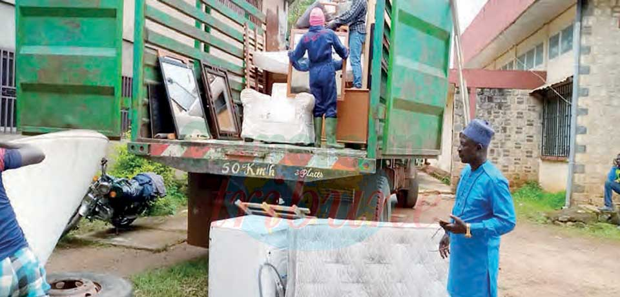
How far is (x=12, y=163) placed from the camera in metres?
2.18

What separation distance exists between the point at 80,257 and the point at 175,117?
1.86m

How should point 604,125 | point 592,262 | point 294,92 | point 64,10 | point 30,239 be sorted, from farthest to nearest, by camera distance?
point 604,125
point 592,262
point 294,92
point 64,10
point 30,239

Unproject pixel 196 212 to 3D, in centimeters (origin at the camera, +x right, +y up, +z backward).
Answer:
(-100, -56, -471)

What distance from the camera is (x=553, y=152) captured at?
11.9 m

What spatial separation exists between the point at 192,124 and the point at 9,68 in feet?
10.7

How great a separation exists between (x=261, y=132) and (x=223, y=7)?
199 cm

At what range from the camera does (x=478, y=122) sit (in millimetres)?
2744

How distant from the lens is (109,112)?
13.7 feet

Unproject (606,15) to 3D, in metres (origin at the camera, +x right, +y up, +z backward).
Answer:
(5.33, 2.38, -9.62)

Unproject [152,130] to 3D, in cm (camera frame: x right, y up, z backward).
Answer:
(-131, 15, -443)

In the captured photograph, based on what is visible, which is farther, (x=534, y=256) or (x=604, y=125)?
(x=604, y=125)

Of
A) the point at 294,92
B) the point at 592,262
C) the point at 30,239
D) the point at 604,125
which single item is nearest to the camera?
the point at 30,239

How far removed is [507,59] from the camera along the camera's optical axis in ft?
54.6

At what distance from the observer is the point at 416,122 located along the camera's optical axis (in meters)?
4.44

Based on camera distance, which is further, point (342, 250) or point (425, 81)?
point (425, 81)

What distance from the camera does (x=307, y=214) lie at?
4113mm

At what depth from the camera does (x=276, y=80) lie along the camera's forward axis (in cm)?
646

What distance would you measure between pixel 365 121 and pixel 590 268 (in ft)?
10.7

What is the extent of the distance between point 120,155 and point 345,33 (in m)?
4.29

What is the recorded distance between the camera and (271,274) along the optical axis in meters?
3.32

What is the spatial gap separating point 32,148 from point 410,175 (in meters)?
5.44
